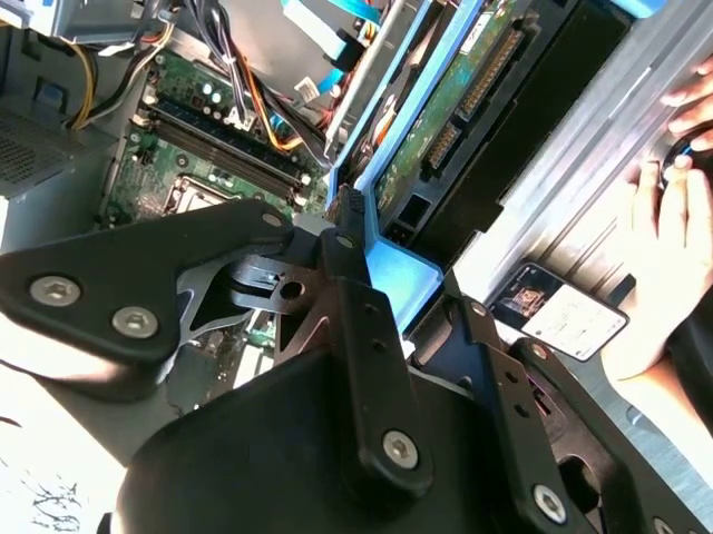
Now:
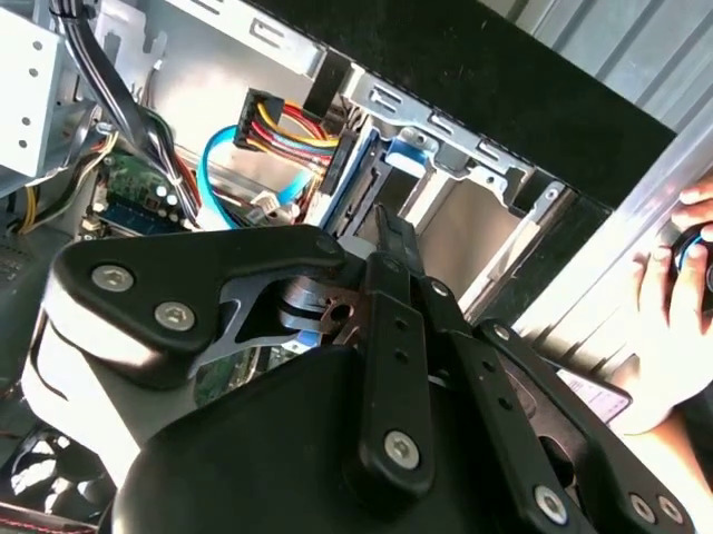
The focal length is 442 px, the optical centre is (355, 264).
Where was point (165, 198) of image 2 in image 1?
[210, 96]
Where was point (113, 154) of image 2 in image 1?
[164, 52]
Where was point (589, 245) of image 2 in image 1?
[590, 161]
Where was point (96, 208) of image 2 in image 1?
[148, 101]
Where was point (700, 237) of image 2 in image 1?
[689, 148]
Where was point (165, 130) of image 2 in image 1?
[223, 13]
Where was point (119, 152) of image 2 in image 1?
[169, 53]
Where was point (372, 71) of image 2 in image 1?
out of view
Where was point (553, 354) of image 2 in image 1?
[557, 272]
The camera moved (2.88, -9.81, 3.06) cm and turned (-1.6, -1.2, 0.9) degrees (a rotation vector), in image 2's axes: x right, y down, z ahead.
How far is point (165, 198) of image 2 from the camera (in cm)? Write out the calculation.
In image 1: (210, 96)
Lens distortion: small
Corrected for the turn = (210, 96) rotated by (1.6, 1.2, -0.9) degrees = (216, 85)
Parallax in y = 85 - 198 = -113 px
Pixels from centre = 85 - 264 = -179 px
Depth = (focal length × move down - pixels from centre × move ahead) / parallax = (442 × (-9.81) - (-179) × 3.06) / (-113) = (-4336.02 - (-547.74)) / (-113) = -3788.28 / (-113) = 33.5 cm
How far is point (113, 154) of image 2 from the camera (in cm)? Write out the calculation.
In image 1: (164, 52)
Lens distortion: small
Corrected for the turn = (164, 52) rotated by (1.6, 1.2, -0.9) degrees = (169, 42)
Parallax in y = 42 - 154 = -112 px
Pixels from centre = 42 - 264 = -222 px
Depth = (focal length × move down - pixels from centre × move ahead) / parallax = (442 × (-9.81) - (-222) × 3.06) / (-112) = (-4336.02 - (-679.32)) / (-112) = -3656.7 / (-112) = 32.6 cm
